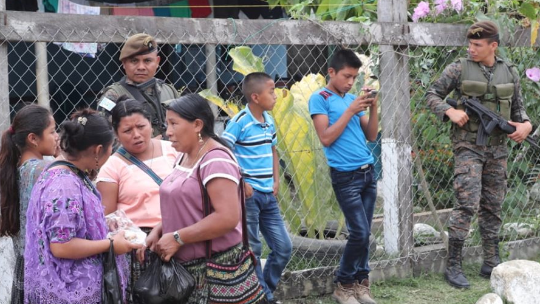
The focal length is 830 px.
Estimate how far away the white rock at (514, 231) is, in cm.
750.8
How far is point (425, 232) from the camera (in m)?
7.207
